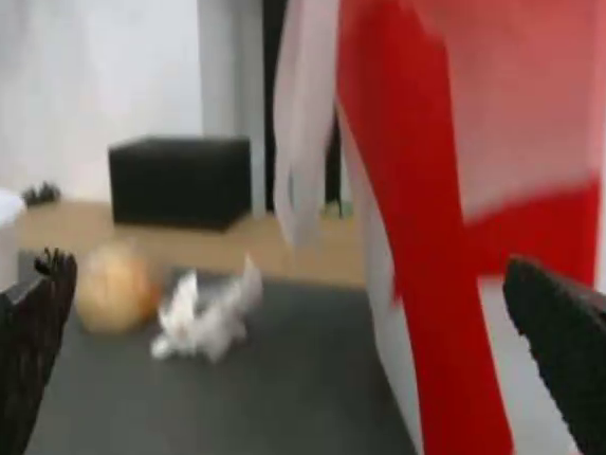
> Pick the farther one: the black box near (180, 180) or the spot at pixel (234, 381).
the black box near (180, 180)
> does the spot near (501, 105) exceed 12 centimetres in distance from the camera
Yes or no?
yes
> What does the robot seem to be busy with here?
Handling a red-and-white item
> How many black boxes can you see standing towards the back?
One
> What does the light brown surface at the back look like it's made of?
It looks like it's made of wood.
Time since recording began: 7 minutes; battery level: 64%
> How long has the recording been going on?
7 minutes
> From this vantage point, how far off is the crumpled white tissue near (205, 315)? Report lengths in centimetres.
42.5 centimetres
